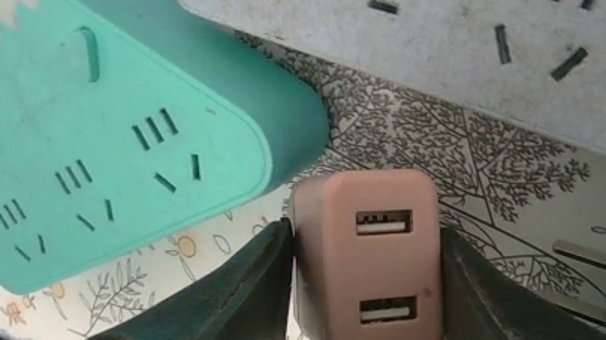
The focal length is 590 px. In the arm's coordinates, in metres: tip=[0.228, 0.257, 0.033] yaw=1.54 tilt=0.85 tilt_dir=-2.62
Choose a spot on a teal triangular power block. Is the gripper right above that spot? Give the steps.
Teal triangular power block: pixel (117, 122)
Going straight down, the gripper lands at: (361, 239)
Error right in the picture ~ -0.070 m
Error up in the picture ~ 0.027 m
Picture right, in the arm's axes = (cos(yaw), sin(yaw)) = (cos(1.54), sin(1.54)) = (0.031, 1.000)
Picture up, in the arm's axes = (-sin(yaw), cos(yaw)) = (-1.000, 0.031)
Move = error right * picture right + error up * picture up = -0.070 * (0.031, 1.000) + 0.027 * (-1.000, 0.031) = (-0.029, -0.069) m
Target = tip + move = (0.228, 0.257) + (-0.029, -0.069) = (0.199, 0.188) m
Distance to move = sqrt((-0.029)**2 + (-0.069)**2) = 0.075 m
Lined up (within 0.02 m)? 0.075 >= 0.02, so no
